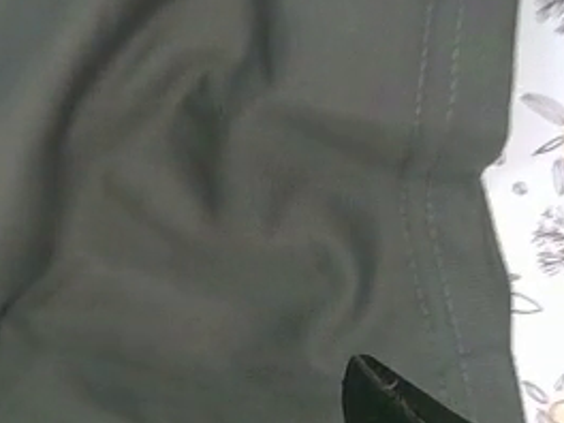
Query: I'm wondering how far the surface at column 77, row 208 is from the surface at column 310, row 323.
A: 0.064 metres
B: 0.043 metres
C: 0.029 metres
D: 0.094 metres
Result: A
Query: camera to the surface at column 417, row 240 distance pls
A: 0.054 metres
B: 0.206 metres
C: 0.084 metres
D: 0.132 metres
Result: B
Query: the camera and the surface at column 319, row 189 less than 0.32 metres apart?
A: Yes
B: No
Result: A
Query: Estimate the camera's range to the surface at column 82, row 372.
A: 0.380 metres
B: 0.208 metres
Result: B
Query: What's the depth of the surface at column 18, row 92 in this frame?
A: 0.117 metres
B: 0.193 metres
Result: B
Query: depth of the surface at column 509, row 35
A: 0.199 metres
B: 0.507 metres
C: 0.809 metres
D: 0.317 metres
Result: A
